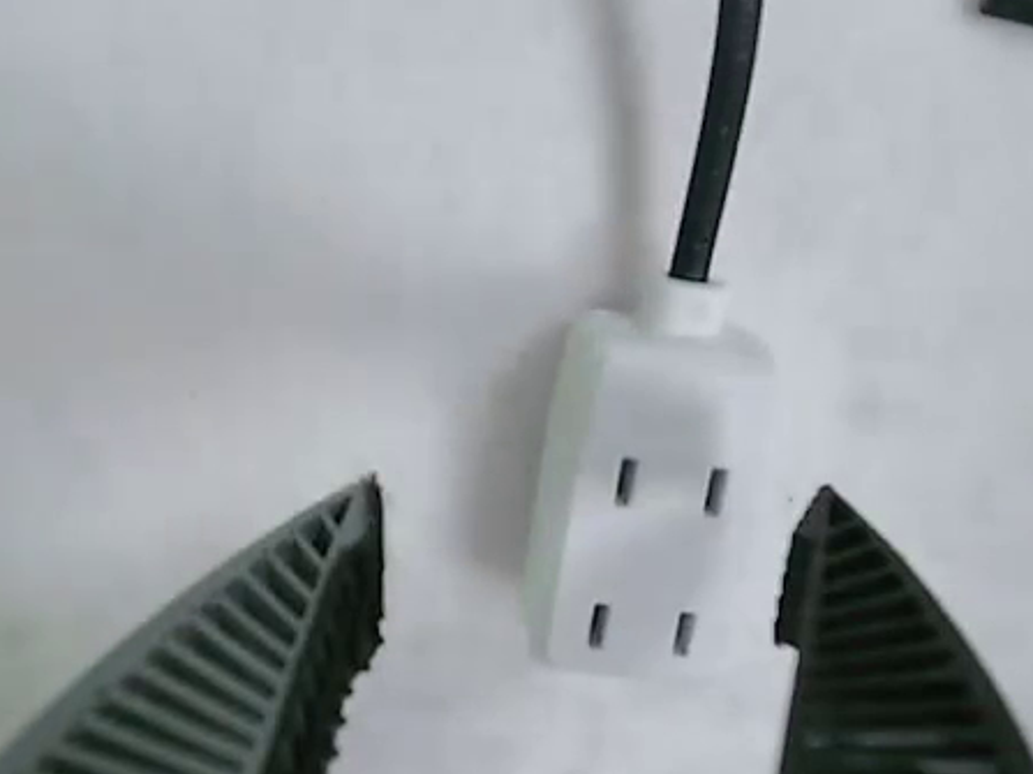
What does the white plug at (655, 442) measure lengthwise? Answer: approximately 5.4 cm
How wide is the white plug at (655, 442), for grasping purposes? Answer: approximately 2.9 cm
